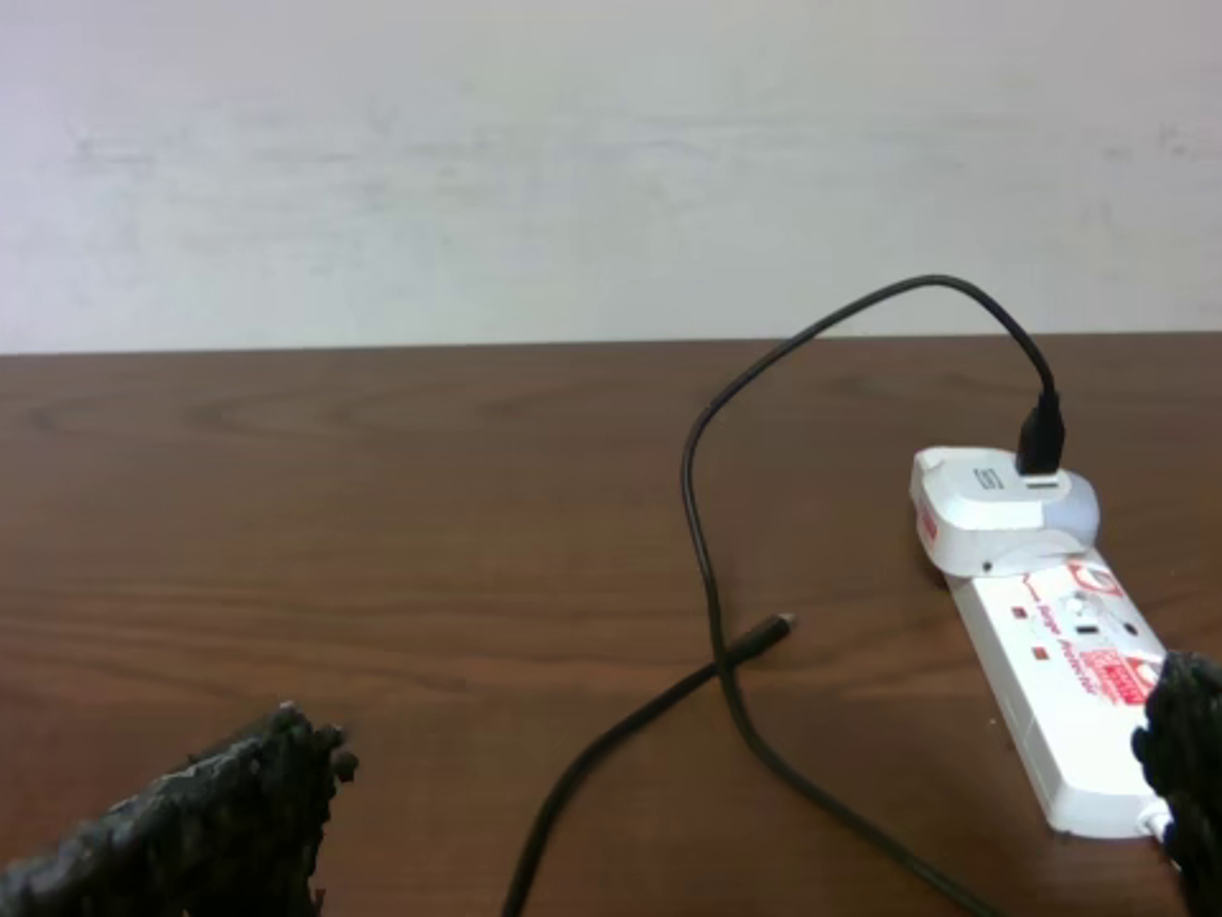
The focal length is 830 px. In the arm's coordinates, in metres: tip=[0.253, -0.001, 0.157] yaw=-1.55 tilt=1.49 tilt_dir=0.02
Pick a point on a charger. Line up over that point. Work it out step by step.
Charger: pixel (691, 485)
Spot straight below the gripper: below the picture
Gap right in the picture: about -0.006 m
Gap up in the picture: about 0.314 m
Picture right, in the arm's axes = (cos(yaw), sin(yaw)) = (cos(-1.55), sin(-1.55)) = (0.021, -1.000)
Picture up, in the arm's axes = (-sin(yaw), cos(yaw)) = (1.000, 0.021)
Move = gap right * picture right + gap up * picture up = -0.006 * (0.021, -1.000) + 0.314 * (1.000, 0.021) = (0.314, 0.013) m
Target = tip + move = (0.253, -0.001) + (0.314, 0.013) = (0.567, 0.012) m
Length of the move = sqrt(0.314^2 + 0.013^2) = 0.314 m
Lined up before the move (within 0.02 m)? 0.314 >= 0.02, so no
